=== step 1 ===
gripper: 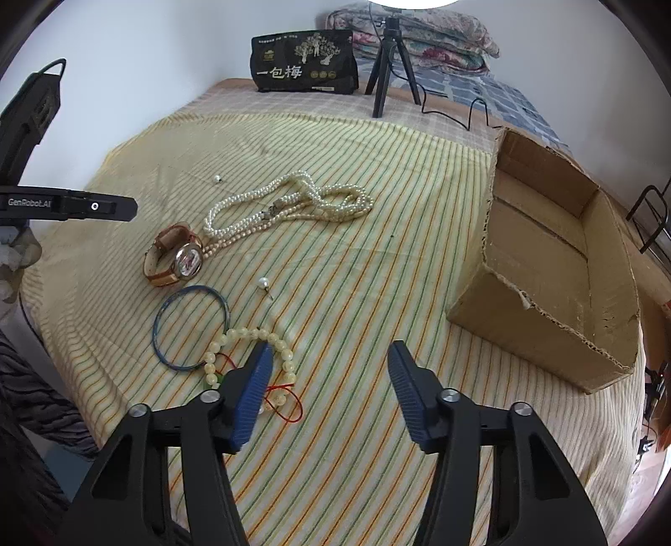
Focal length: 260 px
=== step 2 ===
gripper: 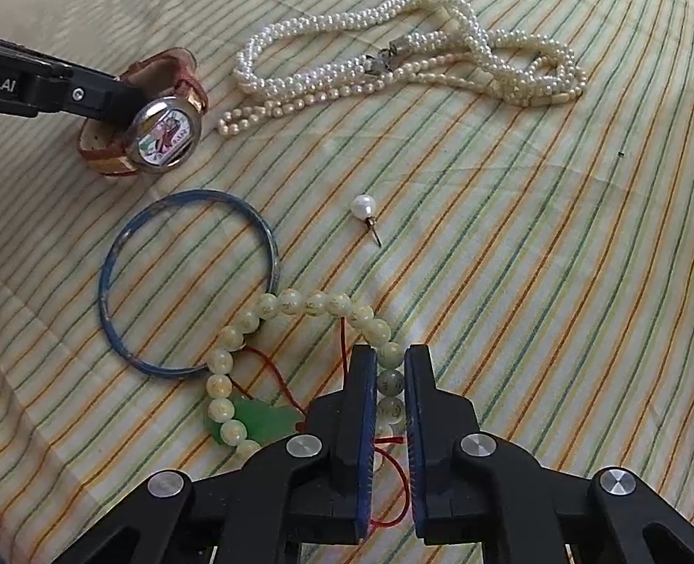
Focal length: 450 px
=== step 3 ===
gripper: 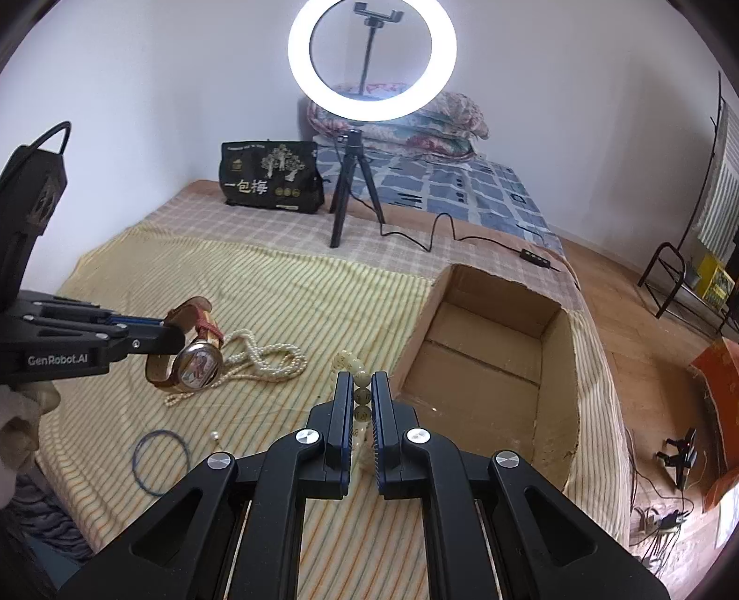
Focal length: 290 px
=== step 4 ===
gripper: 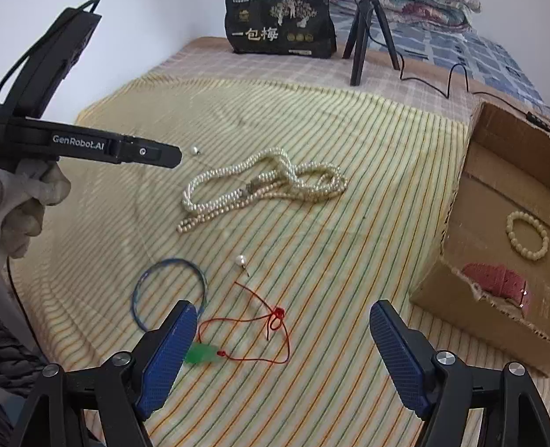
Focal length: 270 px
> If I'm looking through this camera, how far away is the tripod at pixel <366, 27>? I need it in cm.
About 33.3 cm
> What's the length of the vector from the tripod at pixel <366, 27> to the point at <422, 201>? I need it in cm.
About 31.4 cm
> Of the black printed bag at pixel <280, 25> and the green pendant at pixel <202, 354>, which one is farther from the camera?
The black printed bag
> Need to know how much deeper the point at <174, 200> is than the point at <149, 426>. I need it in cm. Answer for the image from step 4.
About 12.4 cm
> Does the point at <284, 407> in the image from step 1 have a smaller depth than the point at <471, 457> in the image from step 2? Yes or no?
No
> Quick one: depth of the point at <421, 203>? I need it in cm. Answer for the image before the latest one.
About 69.6 cm
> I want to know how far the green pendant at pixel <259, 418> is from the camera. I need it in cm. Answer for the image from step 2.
About 12.8 cm
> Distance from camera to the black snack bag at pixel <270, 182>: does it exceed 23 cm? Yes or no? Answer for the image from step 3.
Yes
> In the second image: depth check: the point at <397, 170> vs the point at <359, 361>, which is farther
The point at <397, 170>
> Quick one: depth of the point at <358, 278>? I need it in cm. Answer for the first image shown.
About 18.6 cm
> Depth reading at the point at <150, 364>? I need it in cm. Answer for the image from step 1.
About 15.1 cm
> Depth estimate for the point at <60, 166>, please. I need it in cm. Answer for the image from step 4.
About 34.4 cm
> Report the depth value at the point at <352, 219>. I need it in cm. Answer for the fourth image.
About 22.2 cm
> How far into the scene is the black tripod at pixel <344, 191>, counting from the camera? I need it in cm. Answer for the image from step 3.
About 45.2 cm
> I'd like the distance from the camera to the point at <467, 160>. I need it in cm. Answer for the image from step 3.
About 102.4 cm
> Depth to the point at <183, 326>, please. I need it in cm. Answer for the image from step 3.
About 15.2 cm
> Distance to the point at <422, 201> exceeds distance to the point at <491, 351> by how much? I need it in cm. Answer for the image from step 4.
About 8.8 cm
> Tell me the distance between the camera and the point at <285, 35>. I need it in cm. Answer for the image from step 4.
About 45.0 cm
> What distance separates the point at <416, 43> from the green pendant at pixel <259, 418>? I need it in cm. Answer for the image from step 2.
About 16.0 cm
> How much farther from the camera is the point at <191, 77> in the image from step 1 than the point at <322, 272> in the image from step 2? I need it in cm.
28.8 cm
